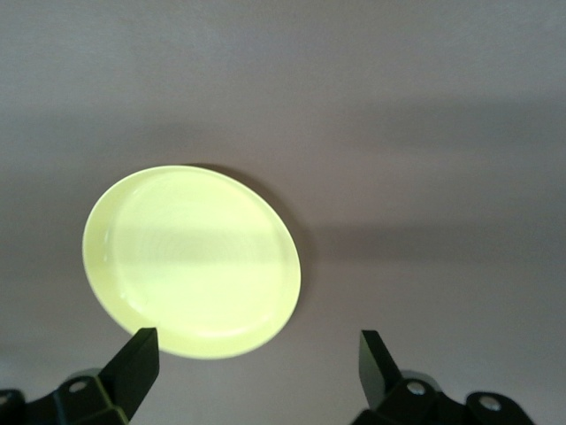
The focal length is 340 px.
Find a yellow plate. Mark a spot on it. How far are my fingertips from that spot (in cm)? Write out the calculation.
Where the fingertips would meet: pixel (262, 338), depth ≈ 16.4 cm
Yellow plate: pixel (189, 256), depth ≈ 29.8 cm
Ahead = object depth - fingertip depth = 29.8 - 16.4 = 13.4 cm
Right of the fingertips ≈ -7.2 cm
Down from the fingertips ≈ -2.3 cm
Distance = √(ahead² + right² + down²) = √(13.4² + (-7.2)² + (-2.3)²) = 15.4 cm
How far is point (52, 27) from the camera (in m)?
0.24
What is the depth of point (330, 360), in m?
0.33
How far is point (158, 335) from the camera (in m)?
0.33
